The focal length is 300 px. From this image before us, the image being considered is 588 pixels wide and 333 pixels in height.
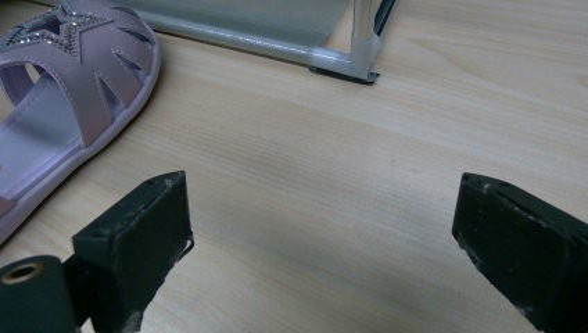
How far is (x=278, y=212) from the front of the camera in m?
0.14

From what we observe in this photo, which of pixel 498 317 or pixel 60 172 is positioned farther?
pixel 60 172

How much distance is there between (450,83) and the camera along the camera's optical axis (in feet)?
0.54

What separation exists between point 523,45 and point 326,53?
114 mm

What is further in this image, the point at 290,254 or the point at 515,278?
the point at 290,254

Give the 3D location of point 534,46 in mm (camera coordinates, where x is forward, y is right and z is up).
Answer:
(171, 138, 69)

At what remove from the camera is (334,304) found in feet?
0.39

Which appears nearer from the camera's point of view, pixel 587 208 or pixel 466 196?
pixel 466 196

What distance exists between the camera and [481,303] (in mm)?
115

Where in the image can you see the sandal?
(63,90)

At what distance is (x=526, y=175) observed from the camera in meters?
0.14

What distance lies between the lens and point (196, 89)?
18.2 cm

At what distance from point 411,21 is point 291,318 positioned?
0.18 meters

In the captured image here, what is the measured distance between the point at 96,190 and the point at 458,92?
19.8 cm

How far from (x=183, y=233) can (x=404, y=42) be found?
16.8cm

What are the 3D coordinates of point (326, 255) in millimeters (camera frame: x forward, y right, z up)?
(129, 14, -38)

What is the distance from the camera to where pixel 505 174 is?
13.8cm

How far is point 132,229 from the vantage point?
0.06 m
